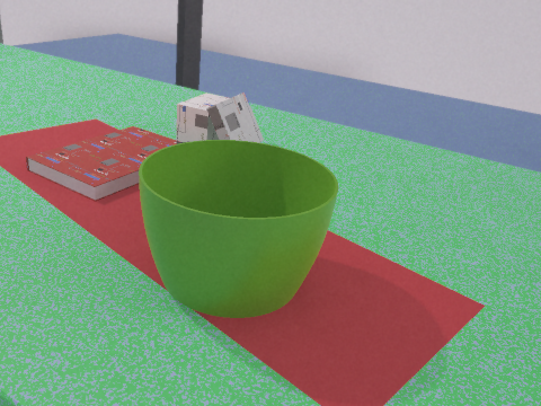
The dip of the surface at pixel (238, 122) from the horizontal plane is 60°.
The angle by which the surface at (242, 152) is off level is 88°.
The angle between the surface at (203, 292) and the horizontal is 73°.
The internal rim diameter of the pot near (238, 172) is 16.9 centimetres.
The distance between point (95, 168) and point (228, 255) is 32.7 centimetres.
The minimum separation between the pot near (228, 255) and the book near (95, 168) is 13.6 centimetres.
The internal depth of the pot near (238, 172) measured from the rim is 10.3 centimetres.
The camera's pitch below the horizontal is 25°.
